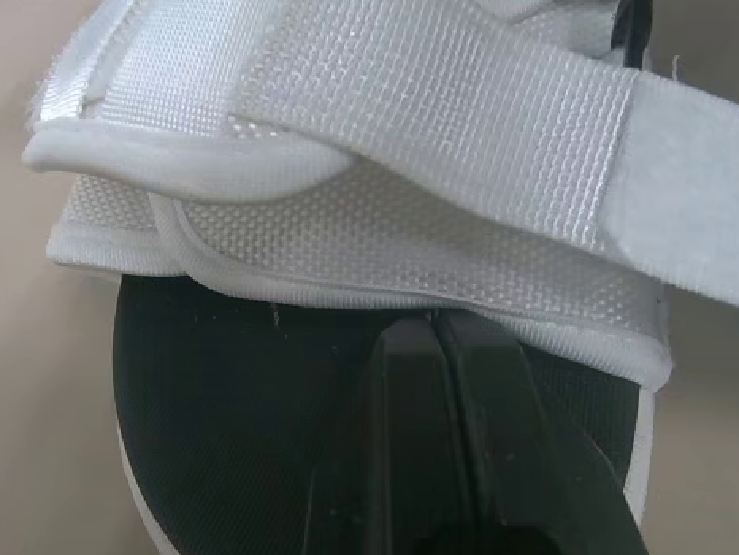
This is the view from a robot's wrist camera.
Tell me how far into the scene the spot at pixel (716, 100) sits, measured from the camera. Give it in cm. About 7.4cm
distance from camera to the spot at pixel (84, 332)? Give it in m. About 0.140m
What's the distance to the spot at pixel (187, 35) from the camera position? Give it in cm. About 8.3cm
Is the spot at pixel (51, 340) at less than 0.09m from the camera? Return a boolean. False
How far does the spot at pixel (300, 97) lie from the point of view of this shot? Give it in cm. About 7.6cm
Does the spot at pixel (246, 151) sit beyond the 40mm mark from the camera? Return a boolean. True
